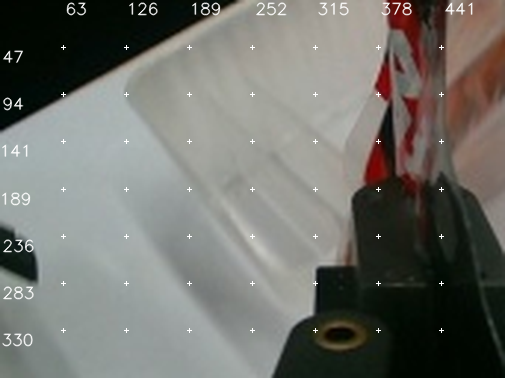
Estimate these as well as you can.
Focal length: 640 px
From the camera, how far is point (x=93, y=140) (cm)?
48.0 cm.
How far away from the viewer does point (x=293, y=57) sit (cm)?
38.4 cm.
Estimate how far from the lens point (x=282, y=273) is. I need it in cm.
34.1 cm.
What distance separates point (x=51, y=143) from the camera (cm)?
49.3 cm.
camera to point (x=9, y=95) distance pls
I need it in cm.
108.2 cm.
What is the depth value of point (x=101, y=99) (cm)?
51.6 cm.
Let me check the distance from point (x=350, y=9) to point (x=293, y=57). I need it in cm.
4.6 cm.
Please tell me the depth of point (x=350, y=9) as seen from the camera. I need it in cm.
38.8 cm.
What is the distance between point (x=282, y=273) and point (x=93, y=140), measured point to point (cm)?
20.4 cm.
